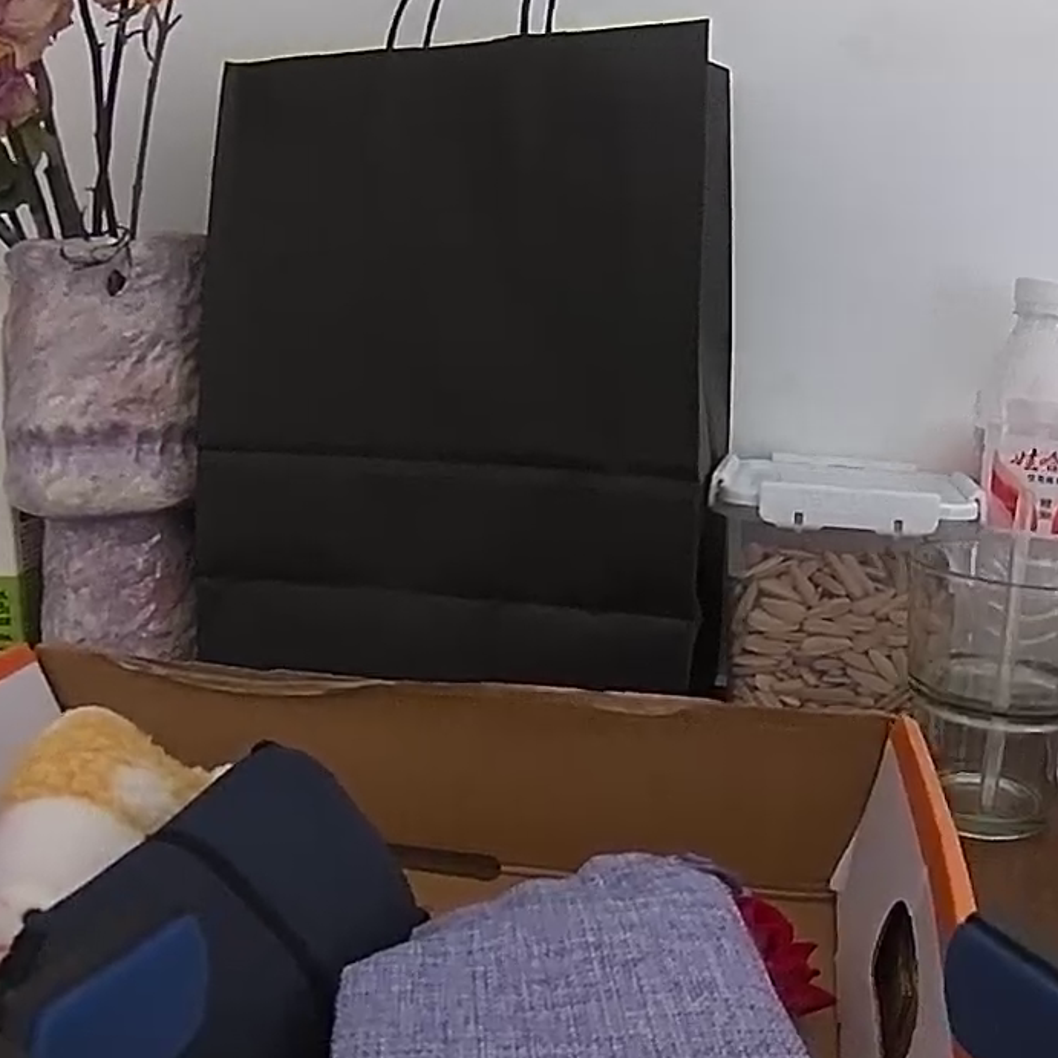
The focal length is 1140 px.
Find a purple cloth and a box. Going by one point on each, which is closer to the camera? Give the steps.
Purple cloth: at (616, 991), depth ≈ 24.2 cm
Box: at (487, 784), depth ≈ 39.3 cm
Depths: 24.2 < 39.3
Closer to the camera: purple cloth
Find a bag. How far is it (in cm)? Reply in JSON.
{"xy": [463, 438], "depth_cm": 50.9}
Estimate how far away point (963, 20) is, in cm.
50.0
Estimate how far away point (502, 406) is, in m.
0.501
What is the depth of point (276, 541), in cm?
54.5
